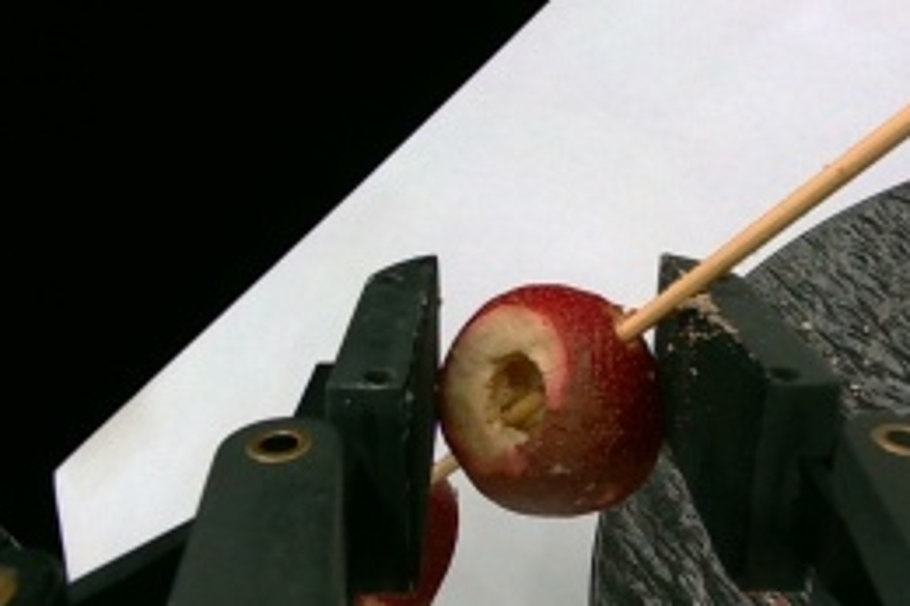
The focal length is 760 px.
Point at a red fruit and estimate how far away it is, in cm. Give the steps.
Location: (547, 394)
Opposite edges: (553, 285), (553, 513)
Span in the image = 513 - 285 = 228 px
True span ≈ 2.7 cm
Distance = focal length × true span / span in the image = 760 × 2.7 / 228 = 9.0 cm
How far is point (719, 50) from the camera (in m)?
0.353
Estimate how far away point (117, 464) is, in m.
0.417
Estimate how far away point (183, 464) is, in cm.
37.5
